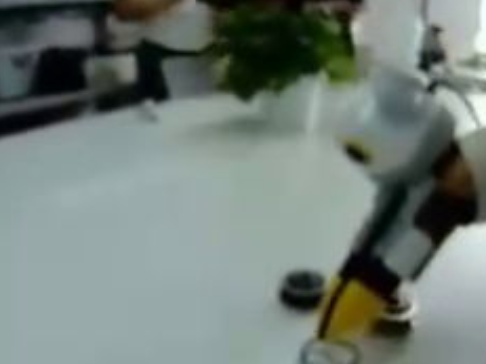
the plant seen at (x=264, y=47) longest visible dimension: 0.291m.
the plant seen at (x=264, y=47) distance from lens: 0.931m.
